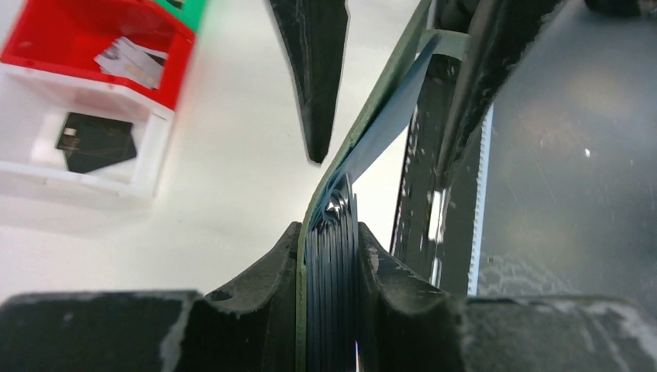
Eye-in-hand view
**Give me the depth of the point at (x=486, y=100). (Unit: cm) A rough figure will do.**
approx. 10 cm

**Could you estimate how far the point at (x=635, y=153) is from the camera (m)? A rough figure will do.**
approx. 0.55 m

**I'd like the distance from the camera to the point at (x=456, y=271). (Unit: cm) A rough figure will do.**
approx. 46 cm

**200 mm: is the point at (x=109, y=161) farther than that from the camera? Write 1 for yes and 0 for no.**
1

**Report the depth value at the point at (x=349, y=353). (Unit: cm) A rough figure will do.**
approx. 11 cm

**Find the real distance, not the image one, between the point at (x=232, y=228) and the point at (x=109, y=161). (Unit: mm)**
approx. 185 mm

